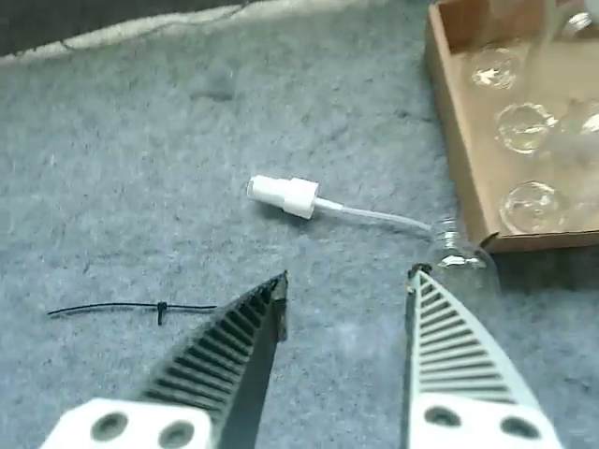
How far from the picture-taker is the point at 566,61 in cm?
27.6

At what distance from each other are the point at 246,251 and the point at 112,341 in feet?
0.320

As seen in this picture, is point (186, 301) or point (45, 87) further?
point (45, 87)

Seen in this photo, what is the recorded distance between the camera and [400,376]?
0.755 ft

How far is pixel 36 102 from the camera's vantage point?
328 mm

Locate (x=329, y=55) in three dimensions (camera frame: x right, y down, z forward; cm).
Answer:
(2.2, -12.1, 30.5)

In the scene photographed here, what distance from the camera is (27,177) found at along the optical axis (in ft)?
1.006

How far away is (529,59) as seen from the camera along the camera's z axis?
28.0 cm

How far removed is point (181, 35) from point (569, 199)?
0.964 feet

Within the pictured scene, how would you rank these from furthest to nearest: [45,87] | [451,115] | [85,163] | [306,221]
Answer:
[45,87] → [85,163] → [306,221] → [451,115]

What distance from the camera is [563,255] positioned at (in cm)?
23.9

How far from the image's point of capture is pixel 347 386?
232mm

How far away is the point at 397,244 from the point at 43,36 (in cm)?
33.2

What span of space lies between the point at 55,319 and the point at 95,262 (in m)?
0.042

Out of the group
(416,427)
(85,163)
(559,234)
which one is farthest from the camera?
(85,163)

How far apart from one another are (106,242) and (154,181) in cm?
5.2

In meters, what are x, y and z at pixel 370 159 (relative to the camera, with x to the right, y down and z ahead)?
(0.046, -0.042, 0.274)

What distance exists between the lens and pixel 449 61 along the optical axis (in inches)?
9.59

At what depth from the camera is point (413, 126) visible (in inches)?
10.92

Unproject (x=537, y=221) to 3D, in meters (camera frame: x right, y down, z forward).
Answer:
(0.137, -0.001, 0.244)

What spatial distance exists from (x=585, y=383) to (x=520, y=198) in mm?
104

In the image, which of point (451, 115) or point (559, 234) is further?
point (451, 115)

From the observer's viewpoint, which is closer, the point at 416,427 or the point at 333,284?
the point at 416,427
